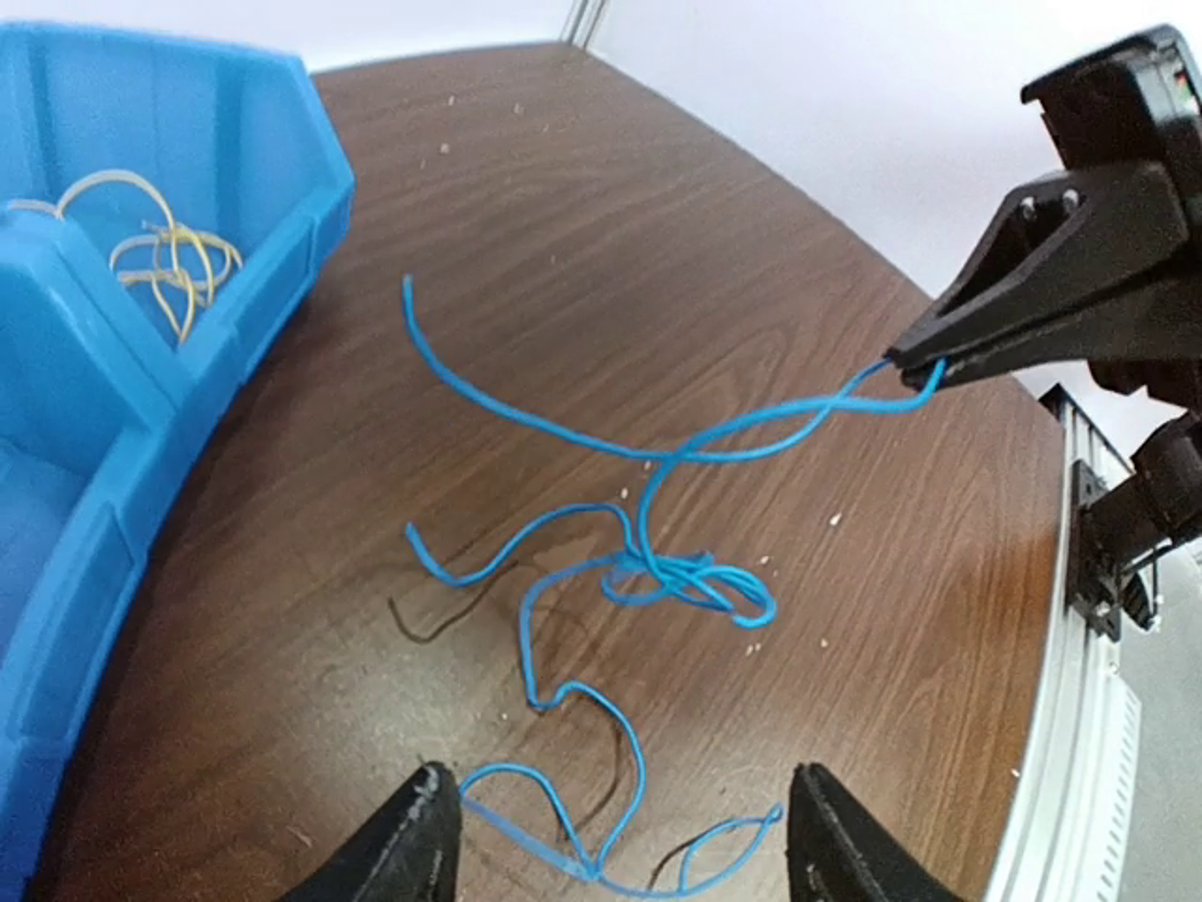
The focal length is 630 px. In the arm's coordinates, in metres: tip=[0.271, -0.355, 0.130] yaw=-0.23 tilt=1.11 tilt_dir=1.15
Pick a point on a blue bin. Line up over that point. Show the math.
Blue bin: pixel (109, 404)
Where the gripper would land: (491, 835)
Offset right in the image: about -0.148 m
Offset up in the image: about 0.091 m
Image right, in the arm's axes = (cos(yaw), sin(yaw)) = (cos(-0.23), sin(-0.23)) = (0.974, -0.228)
Image up, in the arm's axes = (-sin(yaw), cos(yaw)) = (0.228, 0.974)
Move = offset right * image right + offset up * image up = -0.148 * (0.974, -0.228) + 0.091 * (0.228, 0.974) = (-0.123, 0.122) m
New position = tip + move = (0.271, -0.355) + (-0.123, 0.122) = (0.148, -0.233) m
Distance to move = sqrt((-0.123)^2 + 0.122^2) = 0.173 m
Lined up already (within 0.02 m)? 0.173 >= 0.02, so no
